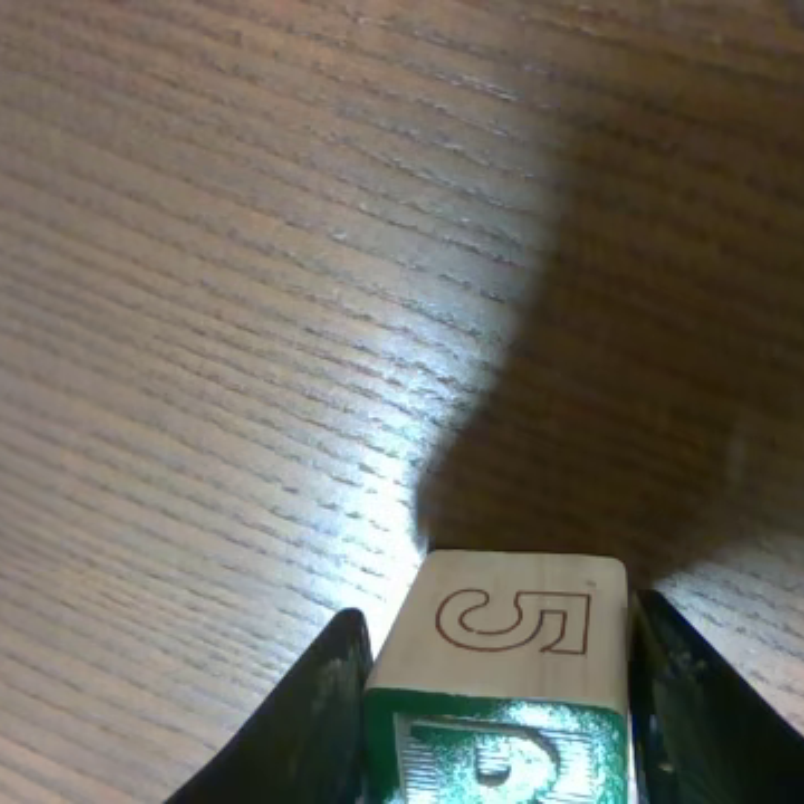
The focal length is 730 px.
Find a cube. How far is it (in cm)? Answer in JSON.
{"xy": [496, 691], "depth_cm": 7.7}
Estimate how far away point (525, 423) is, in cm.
10.1
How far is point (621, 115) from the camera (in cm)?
8.6
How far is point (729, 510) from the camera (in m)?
0.099
